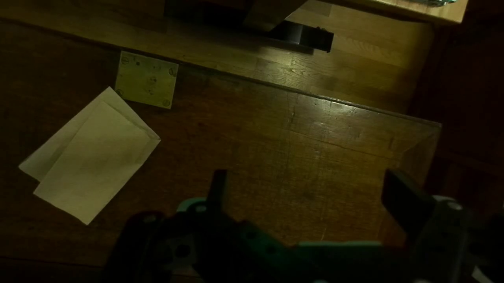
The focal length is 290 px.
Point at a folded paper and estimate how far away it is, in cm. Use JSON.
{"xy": [98, 157], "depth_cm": 42.2}
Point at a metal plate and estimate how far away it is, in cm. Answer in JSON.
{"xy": [147, 79], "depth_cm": 41.8}
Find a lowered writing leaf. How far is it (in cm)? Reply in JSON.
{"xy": [330, 176], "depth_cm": 49.4}
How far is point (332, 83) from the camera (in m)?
1.247
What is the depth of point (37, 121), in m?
0.406
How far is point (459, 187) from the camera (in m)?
0.961
